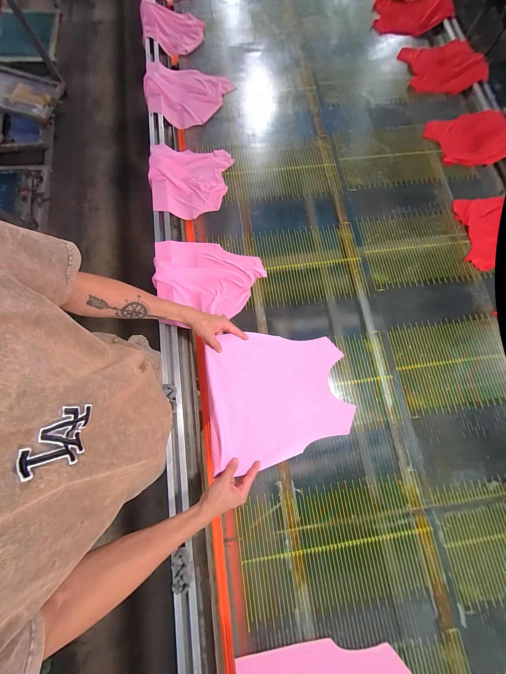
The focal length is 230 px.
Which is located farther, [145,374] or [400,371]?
[400,371]

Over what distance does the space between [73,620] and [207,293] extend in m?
0.682

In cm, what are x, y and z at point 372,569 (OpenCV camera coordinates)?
(29.5, 57.5, 57.5)

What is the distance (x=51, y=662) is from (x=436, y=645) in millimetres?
1603

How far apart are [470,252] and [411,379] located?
20.42 inches

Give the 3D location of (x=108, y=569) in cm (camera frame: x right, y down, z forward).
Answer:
(-22.1, 35.5, 35.6)

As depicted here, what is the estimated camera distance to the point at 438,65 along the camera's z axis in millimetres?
1062

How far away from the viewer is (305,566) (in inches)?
22.85

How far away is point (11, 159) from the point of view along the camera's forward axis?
5.458 ft

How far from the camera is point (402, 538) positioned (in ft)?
1.965

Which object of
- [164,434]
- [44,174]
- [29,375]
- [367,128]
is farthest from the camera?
[44,174]

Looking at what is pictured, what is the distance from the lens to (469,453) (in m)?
0.654

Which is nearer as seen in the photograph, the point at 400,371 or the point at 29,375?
the point at 29,375

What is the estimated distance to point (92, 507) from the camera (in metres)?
0.290

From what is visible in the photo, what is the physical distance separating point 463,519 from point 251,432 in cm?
59.8

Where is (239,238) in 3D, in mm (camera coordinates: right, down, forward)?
(-48, -343, 809)

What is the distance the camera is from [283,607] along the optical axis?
56.0 centimetres

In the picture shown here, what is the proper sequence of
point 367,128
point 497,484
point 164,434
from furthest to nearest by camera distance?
point 367,128, point 497,484, point 164,434

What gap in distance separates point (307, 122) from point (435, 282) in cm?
82.1

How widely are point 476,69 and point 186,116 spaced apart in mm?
1252

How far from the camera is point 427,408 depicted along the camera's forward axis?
26.84 inches

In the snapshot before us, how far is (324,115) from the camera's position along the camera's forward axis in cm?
96.6

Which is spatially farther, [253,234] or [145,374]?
[253,234]
